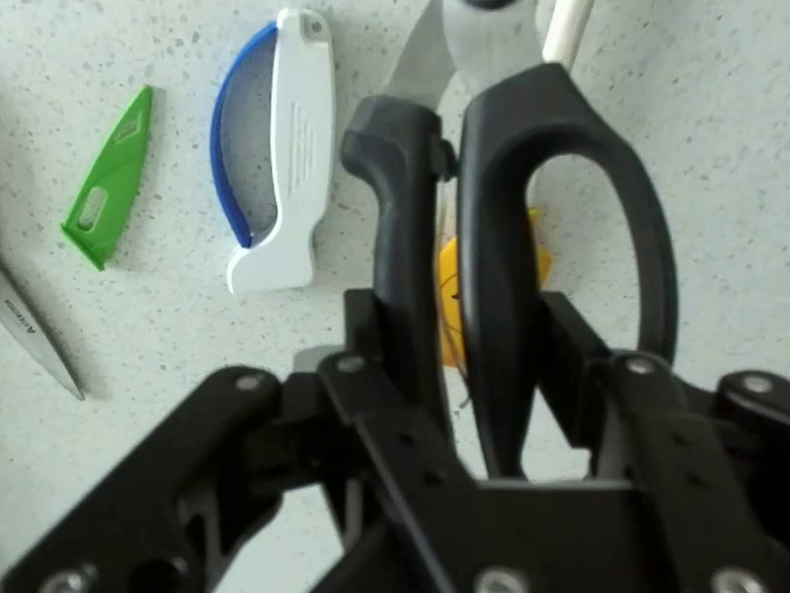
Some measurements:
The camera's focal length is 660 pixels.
Prompt: For a person facing the camera, which one is on their left, the black scissors or the green sheath?
Response: the black scissors

Prompt: Towing the green sheath and the black scissors away from the lens together, is the black scissors the trailing one?
Response: yes

Prompt: Which way, left or right, is the wrong direction to pan the camera to centre the green sheath?
Response: right

Prompt: If the camera's view of one object were obstructed by the other after lining them up, which would be getting obstructed, the green sheath or the black scissors?
Response: the green sheath

